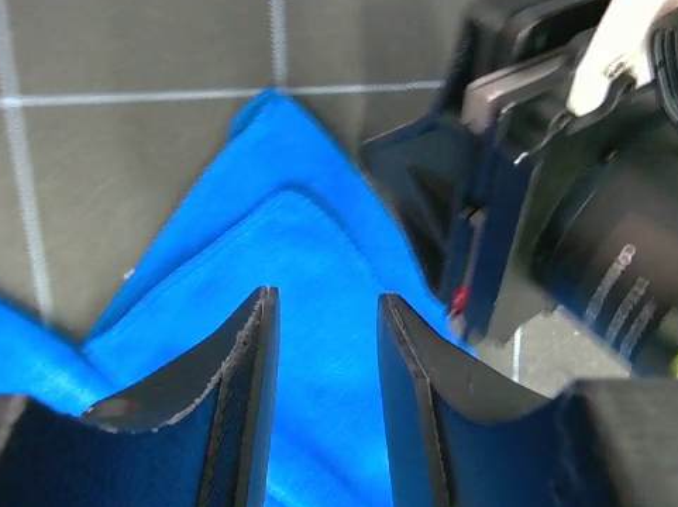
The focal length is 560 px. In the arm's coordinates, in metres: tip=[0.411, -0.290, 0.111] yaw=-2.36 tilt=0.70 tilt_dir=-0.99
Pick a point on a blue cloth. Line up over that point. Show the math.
Blue cloth: at (284, 216)
Going straight down, the gripper lands at: (295, 237)
Error right in the image ≈ -0.005 m
Error up in the image ≈ 0.009 m
Image right, in the arm's axes = (cos(yaw), sin(yaw)) = (cos(-2.36), sin(-2.36)) = (-0.710, -0.704)
Image up, in the arm's axes = (-sin(yaw), cos(yaw)) = (0.704, -0.710)
Move = error right * image right + error up * image up = -0.005 * (-0.710, -0.704) + 0.009 * (0.704, -0.710) = (0.010, -0.003) m
Goal = tip + move = (0.411, -0.290) + (0.010, -0.003) = (0.421, -0.293) m
Length of the move = sqrt(0.010^2 + (-0.003)^2) = 0.010 m
Lined up to begin with (within 0.02 m)? 0.010 < 0.02, so yes
